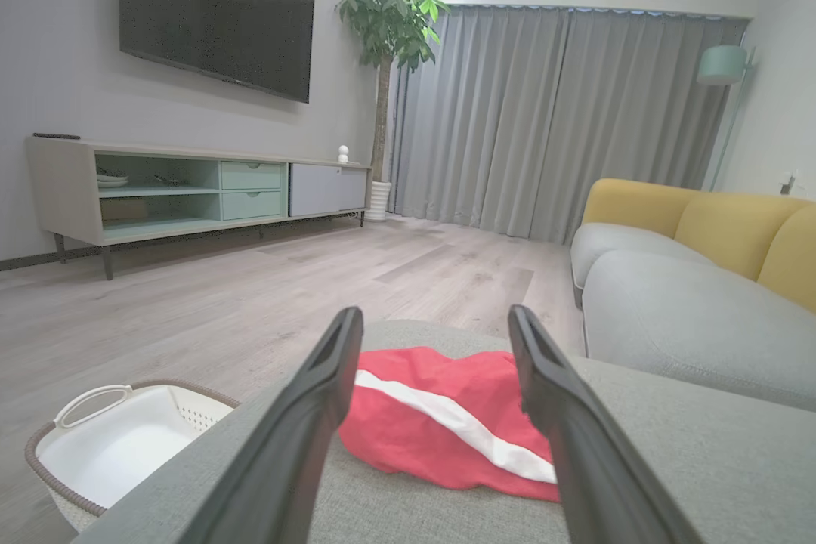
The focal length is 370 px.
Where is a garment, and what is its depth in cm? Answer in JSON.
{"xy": [437, 425], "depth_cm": 26.1}
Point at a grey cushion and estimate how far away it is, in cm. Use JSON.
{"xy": [686, 323], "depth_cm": 71.6}
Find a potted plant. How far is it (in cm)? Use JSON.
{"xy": [391, 23], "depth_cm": 275.1}
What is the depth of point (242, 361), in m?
1.023
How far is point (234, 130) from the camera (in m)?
2.134
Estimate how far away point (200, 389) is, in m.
0.631
